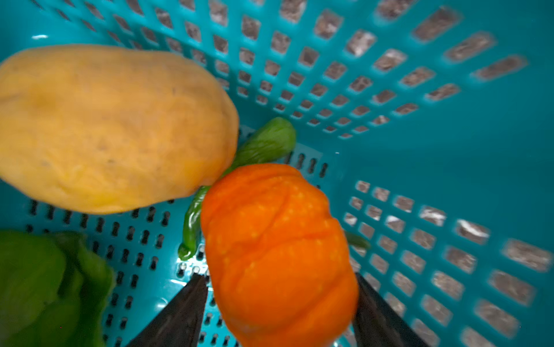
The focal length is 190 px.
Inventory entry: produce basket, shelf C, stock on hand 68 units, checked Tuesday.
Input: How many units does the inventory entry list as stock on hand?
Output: The entry lists 68 units on hand.
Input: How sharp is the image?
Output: The image is somewhat soft, with the nearest parts out of focus.
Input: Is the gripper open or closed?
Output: Partly open
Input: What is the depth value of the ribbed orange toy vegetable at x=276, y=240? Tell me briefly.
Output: Looks like 6.2 centimetres.
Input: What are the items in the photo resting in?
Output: They are in a teal plastic basket with rows of small holes.
